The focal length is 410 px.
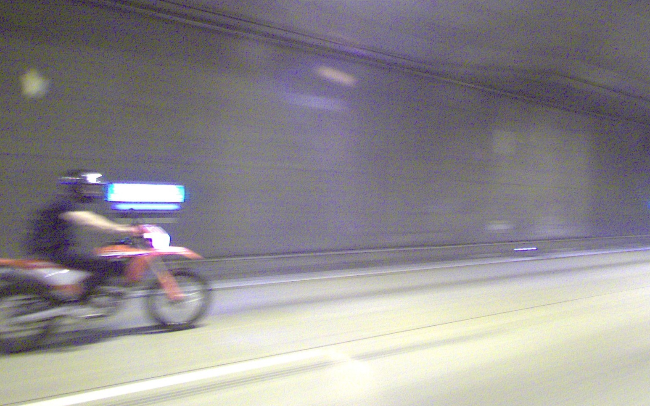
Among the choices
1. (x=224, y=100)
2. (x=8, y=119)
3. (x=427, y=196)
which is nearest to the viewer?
(x=8, y=119)

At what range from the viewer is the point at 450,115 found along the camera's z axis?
11754mm

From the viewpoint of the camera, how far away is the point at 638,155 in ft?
55.7

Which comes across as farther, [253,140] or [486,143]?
[486,143]

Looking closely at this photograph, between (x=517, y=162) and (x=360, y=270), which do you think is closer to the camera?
(x=360, y=270)

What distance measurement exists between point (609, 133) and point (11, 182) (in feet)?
61.6

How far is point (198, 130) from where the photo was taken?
8583 mm

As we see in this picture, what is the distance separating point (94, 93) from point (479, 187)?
10.1 m

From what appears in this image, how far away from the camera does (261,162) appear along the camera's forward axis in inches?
361

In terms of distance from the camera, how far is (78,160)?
7622 mm

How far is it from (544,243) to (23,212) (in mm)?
13466

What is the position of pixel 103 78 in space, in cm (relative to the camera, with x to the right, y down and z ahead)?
(-401, -216, 774)

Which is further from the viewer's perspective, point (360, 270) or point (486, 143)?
point (486, 143)

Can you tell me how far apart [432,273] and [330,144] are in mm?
3774

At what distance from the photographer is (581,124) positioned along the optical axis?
14808 millimetres

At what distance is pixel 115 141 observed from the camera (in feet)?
25.9

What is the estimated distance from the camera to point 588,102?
14997 millimetres

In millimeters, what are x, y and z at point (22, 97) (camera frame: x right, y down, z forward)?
(-5050, -1695, 7235)

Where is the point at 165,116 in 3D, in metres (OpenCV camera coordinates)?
(-3.09, -1.61, 8.23)

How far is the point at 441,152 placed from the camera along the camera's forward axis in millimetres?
11666

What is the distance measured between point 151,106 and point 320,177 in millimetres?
3847

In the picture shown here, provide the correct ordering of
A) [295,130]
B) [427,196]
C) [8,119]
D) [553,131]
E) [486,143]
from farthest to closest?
[553,131]
[486,143]
[427,196]
[295,130]
[8,119]

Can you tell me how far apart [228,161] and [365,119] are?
11.8 feet
